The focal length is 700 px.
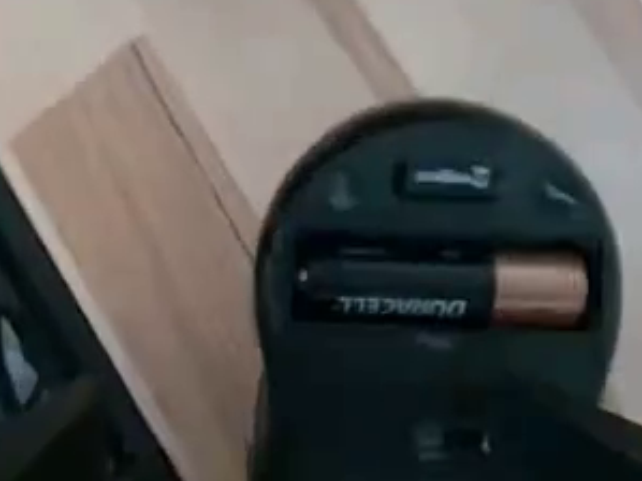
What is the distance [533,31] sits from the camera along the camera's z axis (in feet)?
0.488

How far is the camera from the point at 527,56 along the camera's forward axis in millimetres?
149

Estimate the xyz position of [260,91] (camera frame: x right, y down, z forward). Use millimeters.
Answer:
(-14, -34, 161)

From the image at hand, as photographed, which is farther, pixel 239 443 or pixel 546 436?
pixel 239 443

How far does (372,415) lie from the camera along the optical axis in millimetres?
107

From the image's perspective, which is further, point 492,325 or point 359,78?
point 359,78

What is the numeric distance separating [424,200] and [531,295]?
0.069ft

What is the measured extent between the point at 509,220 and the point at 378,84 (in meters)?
0.057

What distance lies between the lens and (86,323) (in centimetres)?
17.0

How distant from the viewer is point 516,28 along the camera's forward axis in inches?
5.89

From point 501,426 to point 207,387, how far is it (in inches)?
3.16

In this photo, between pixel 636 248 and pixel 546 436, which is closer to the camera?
pixel 546 436

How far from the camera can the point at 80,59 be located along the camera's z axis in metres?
0.171

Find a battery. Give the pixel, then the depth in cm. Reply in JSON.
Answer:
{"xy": [441, 288], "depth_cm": 10.7}

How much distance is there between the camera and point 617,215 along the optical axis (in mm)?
145

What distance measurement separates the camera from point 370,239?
0.357 feet

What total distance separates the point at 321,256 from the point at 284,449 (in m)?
0.031

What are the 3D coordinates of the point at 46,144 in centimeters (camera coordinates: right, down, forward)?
(-7.1, -2.5, 17.4)
